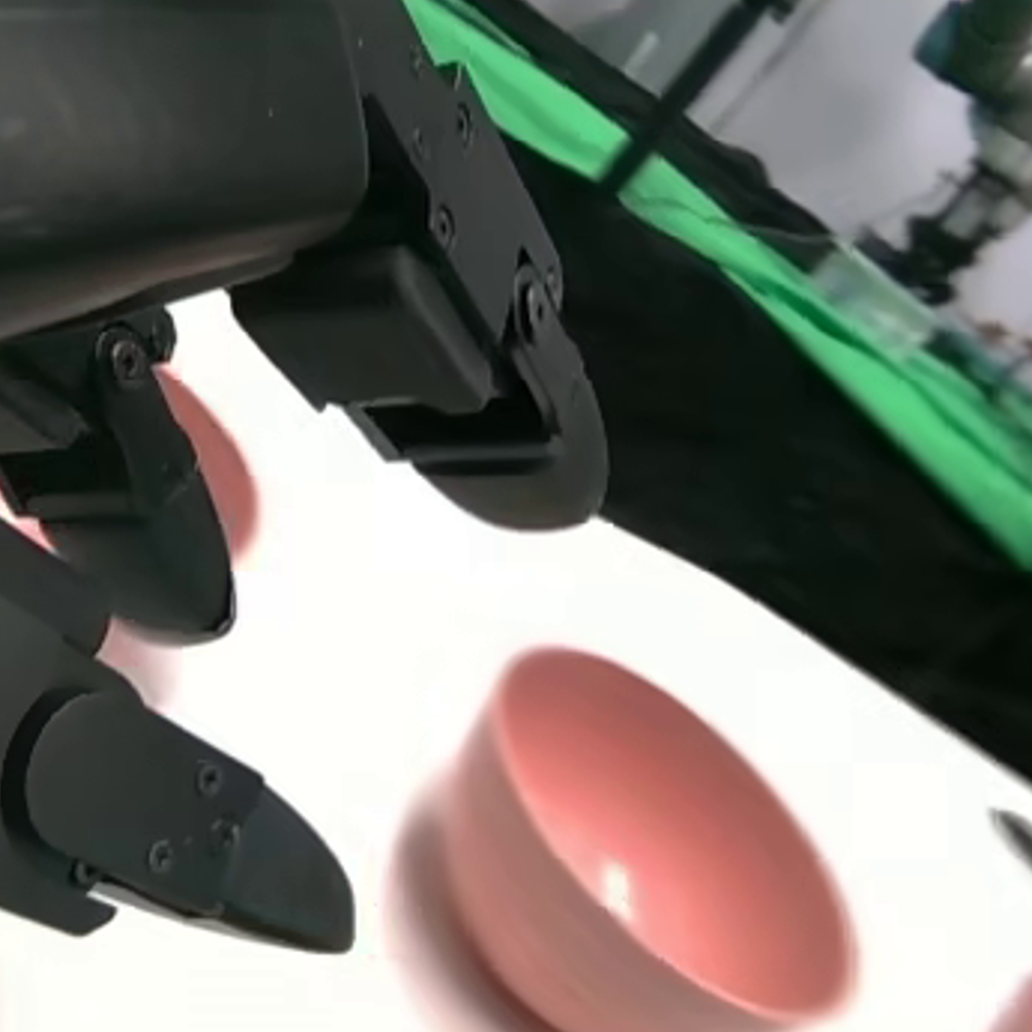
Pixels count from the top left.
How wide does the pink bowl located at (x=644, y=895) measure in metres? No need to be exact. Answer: 0.10 m.
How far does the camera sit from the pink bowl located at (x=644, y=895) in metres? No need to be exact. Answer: 0.36 m.
